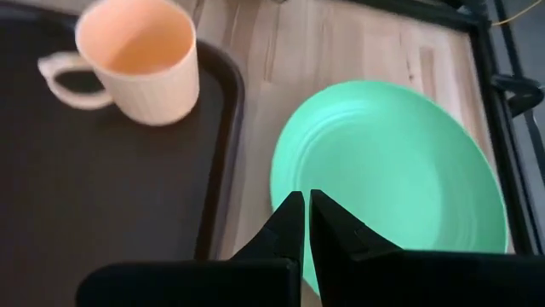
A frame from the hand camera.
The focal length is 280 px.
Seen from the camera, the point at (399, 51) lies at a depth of 40 cm.
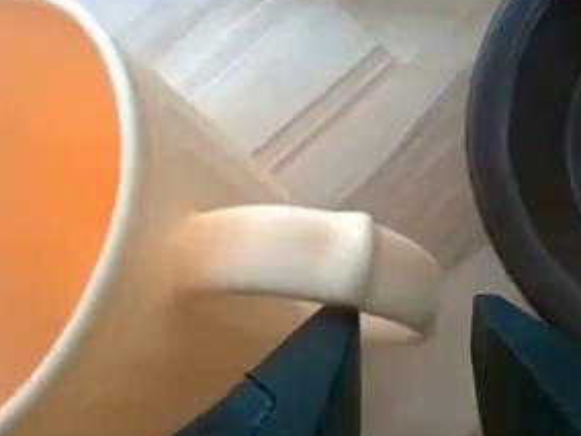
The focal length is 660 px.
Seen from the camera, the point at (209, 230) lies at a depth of 11 cm.
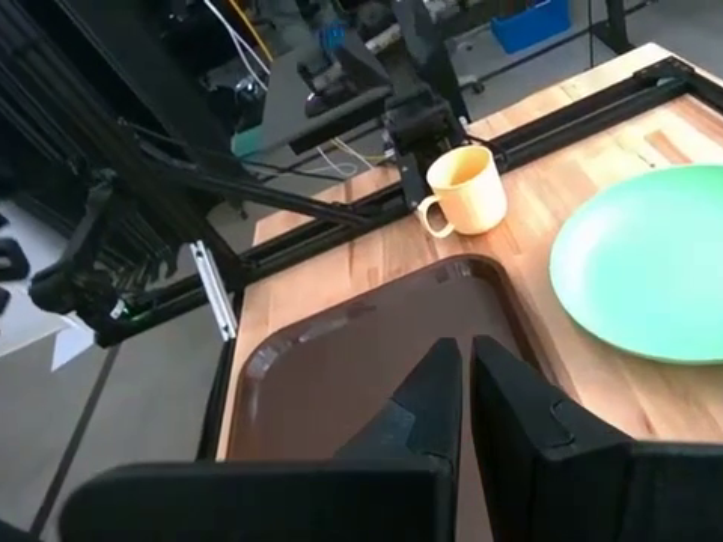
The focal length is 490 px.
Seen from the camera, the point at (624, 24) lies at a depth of 236 cm.
